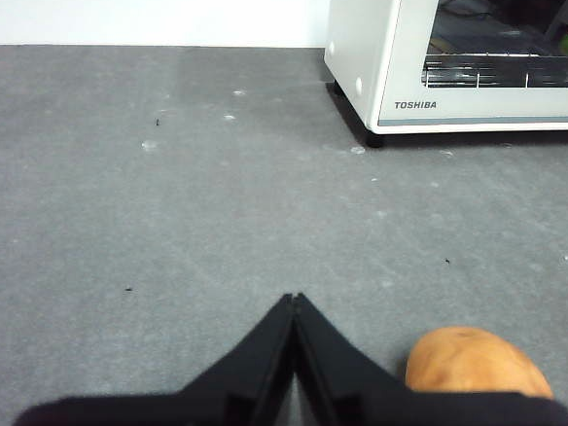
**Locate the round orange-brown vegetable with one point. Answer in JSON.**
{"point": [476, 363]}

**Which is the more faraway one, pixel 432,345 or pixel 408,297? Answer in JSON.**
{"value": "pixel 408,297"}

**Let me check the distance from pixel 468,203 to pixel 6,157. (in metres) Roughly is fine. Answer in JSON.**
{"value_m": 0.41}

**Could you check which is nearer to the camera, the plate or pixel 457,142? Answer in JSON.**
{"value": null}

